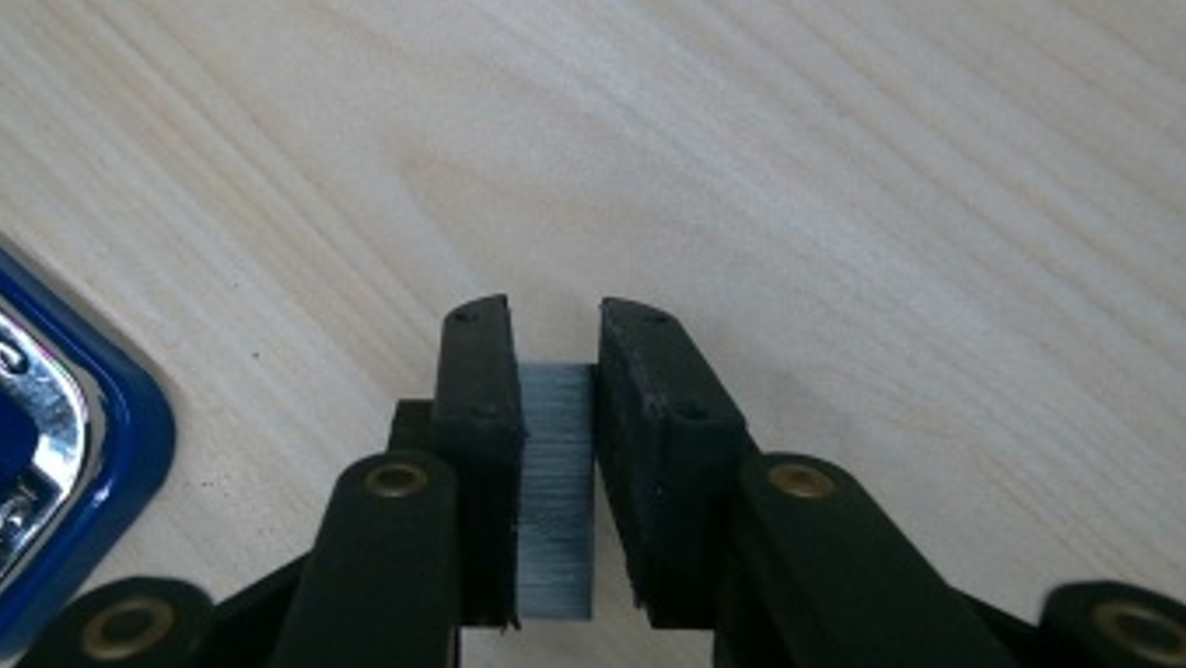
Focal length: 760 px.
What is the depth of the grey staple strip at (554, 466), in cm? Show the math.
Real size ≈ 3.1 cm
Edges: (554, 365), (554, 617)
Apparent size = 617 − 365 = 252 px
Distance from the camera = focal length × real size ÷ apparent size = 760 × 3.1 ÷ 252 = 9.3 cm
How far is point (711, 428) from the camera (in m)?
0.073
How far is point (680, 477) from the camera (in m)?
0.074
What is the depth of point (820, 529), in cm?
6.4
